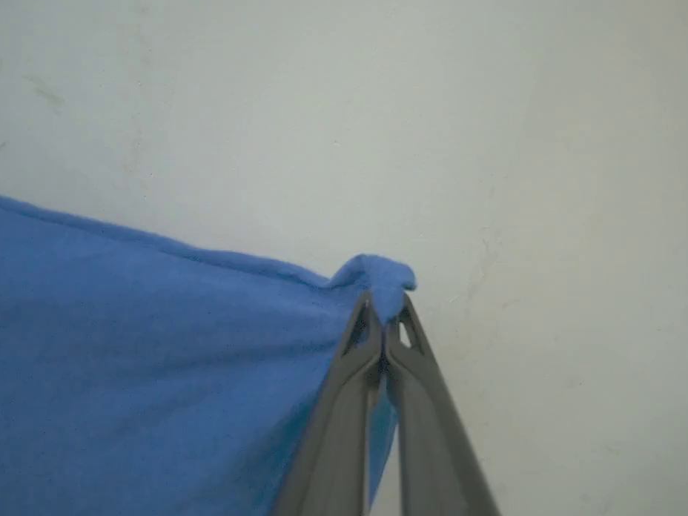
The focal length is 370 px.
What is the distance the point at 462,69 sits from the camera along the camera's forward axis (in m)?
0.211

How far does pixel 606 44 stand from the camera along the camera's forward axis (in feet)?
0.627

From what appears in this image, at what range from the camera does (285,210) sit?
0.264 metres

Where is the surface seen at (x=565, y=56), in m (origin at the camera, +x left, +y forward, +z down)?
(-0.127, 0.194, -0.117)

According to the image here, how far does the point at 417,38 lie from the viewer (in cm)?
20.6

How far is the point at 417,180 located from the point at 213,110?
0.469 ft

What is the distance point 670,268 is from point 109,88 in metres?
0.420

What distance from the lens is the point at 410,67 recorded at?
216mm

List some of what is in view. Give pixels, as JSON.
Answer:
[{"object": "shirt", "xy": [101, 344]}]

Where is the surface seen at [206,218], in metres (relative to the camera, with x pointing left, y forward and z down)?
(0.096, 0.269, -0.028)

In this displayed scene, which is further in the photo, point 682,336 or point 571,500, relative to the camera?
point 571,500

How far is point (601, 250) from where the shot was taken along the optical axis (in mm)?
250

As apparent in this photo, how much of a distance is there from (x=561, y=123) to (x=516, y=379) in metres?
0.206

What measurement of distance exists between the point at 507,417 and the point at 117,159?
367 millimetres

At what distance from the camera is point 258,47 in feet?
0.744

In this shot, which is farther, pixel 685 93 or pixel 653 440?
pixel 653 440

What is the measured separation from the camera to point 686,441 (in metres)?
0.317

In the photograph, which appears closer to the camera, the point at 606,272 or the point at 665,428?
the point at 606,272
